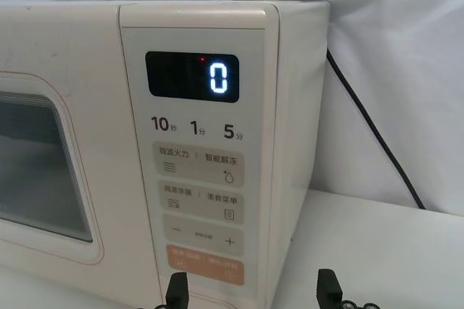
Which has the larger distance to the camera, the orange key at x=207, y=264 or the glowing display at x=192, y=78?
Answer:
the orange key
Before the grasp: does the glowing display at x=192, y=78 fit within a 1cm grip aperture?
Answer:
no
Longest side of the orange key at x=207, y=264 — how long? Use cm.
Answer:
5.9cm
